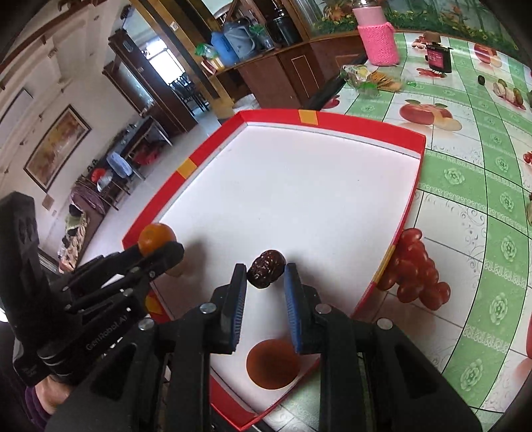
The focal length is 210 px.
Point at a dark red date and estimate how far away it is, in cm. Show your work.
Position in the image: (266, 264)
Endpoints: (250, 283), (282, 254)
Apparent span = sqrt((282 - 250)^2 + (283 - 254)^2) = 43 px
Real span: about 2.7 cm
Depth = focal length * real span / apparent span = 210 * 2.7 / 43 = 13.2 cm
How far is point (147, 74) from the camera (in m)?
2.312
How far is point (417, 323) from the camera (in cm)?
8.9
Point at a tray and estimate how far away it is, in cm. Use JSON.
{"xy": [213, 143], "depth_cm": 27.4}
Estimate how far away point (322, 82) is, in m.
1.174
